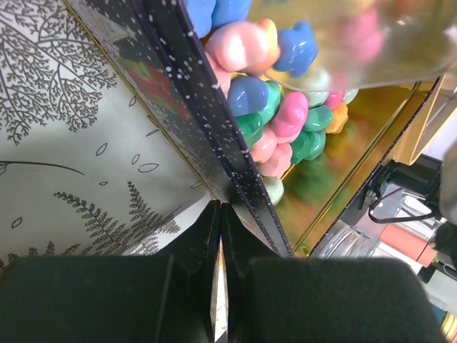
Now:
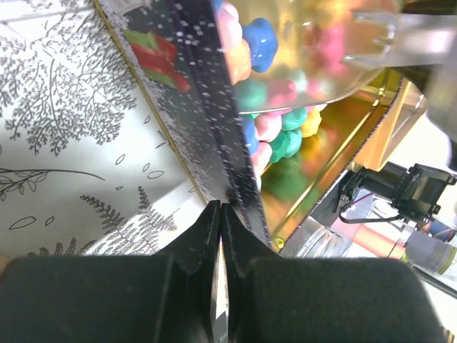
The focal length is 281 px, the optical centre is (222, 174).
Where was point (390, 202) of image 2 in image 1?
[421, 198]
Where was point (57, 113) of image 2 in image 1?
[11, 91]
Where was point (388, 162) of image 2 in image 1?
[421, 155]
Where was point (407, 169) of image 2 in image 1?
[442, 162]
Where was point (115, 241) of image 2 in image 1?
[103, 245]
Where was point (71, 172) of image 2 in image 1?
[39, 164]
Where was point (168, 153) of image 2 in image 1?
[162, 143]
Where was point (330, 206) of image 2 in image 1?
[355, 203]
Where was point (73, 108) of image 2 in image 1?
[33, 85]
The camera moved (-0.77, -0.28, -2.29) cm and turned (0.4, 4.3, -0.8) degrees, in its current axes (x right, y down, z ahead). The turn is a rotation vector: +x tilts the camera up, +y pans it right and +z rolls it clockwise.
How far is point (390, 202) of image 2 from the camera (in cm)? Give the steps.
Same point in image 1: (421, 198)
Lens distortion: small
With the camera's turn undone = (421, 198) rotated by (-0.4, -4.3, 0.8) degrees = (391, 201)
Disparity in x = 391 - 390 = 1 px, too small to triangulate
Depth by eye ≈ 47.8 cm
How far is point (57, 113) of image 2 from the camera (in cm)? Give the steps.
Same point in image 1: (11, 91)
Lens distortion: small
With the camera's turn undone = (11, 91) rotated by (-0.4, -4.3, 0.8) degrees = (-22, 85)
Disparity in x = -22 - 57 = -79 px
Pixels from centre = -22 - 222 = -244 px
Depth = (focal length × move right - pixels from centre × move ahead) / disparity = (281 × (-0.77) - (-244) × (-2.29)) / (-79) = (-216.37 - 558.76) / (-79) = -775.13 / (-79) = 9.8 cm
